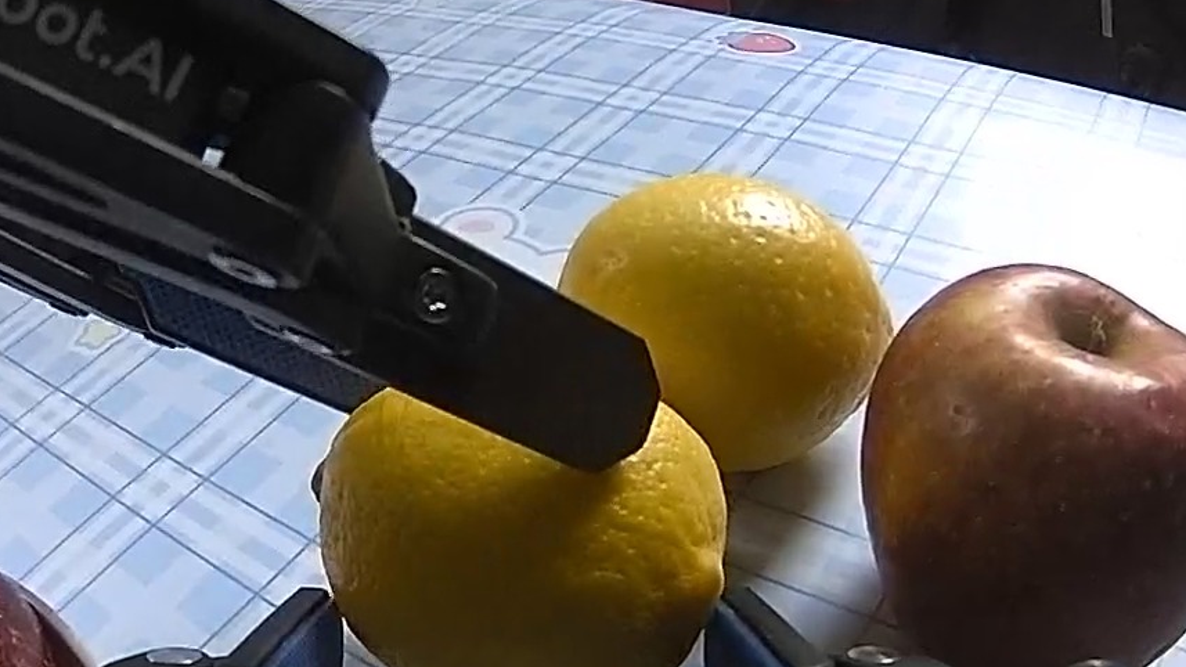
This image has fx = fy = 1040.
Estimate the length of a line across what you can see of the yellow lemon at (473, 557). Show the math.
Physical size ≈ 5.0 cm
Edge pixels: (322, 548), (722, 572)
Size in pixels = √((722 - 322)² + (572 - 548)²) = 401 px
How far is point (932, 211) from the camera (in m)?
0.26
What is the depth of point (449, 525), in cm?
11.9
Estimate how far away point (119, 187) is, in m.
0.07
